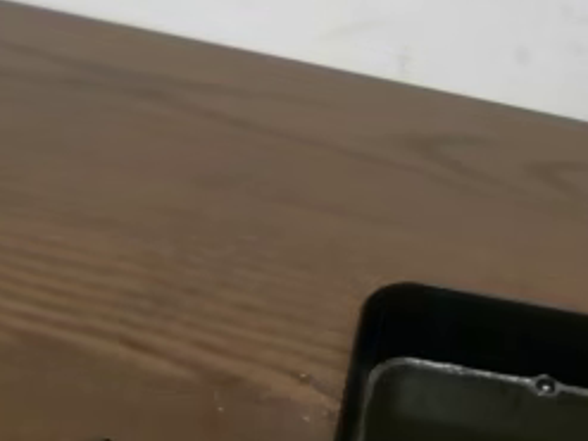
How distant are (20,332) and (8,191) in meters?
0.11

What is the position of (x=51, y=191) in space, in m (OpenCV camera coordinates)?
(-0.124, -0.015, 0.434)

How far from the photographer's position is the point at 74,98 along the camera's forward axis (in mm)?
526

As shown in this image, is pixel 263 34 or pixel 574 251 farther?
pixel 263 34

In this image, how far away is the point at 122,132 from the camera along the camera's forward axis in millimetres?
493

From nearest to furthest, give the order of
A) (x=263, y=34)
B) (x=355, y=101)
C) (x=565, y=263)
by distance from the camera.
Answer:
(x=565, y=263)
(x=355, y=101)
(x=263, y=34)

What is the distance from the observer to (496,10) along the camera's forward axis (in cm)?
55.5

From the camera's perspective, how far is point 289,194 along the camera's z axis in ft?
1.49

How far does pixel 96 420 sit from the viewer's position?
308 millimetres

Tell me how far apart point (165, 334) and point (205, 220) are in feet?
0.29

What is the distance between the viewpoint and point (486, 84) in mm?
587

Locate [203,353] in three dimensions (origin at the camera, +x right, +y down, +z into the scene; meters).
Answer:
(-0.036, 0.056, 0.341)

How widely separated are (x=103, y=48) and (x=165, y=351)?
324 mm

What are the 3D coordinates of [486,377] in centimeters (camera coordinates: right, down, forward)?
(8.5, 6.9, 33.2)

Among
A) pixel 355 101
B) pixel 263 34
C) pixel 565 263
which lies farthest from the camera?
pixel 263 34

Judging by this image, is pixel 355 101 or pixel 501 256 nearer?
pixel 501 256

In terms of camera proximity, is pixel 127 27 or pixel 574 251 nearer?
pixel 574 251

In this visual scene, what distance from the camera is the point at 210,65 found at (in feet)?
1.93

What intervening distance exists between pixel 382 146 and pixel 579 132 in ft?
0.55

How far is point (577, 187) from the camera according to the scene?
49.1 centimetres

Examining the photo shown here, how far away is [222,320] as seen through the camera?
359mm

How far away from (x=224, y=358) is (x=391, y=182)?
0.595 ft

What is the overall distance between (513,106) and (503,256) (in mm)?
210
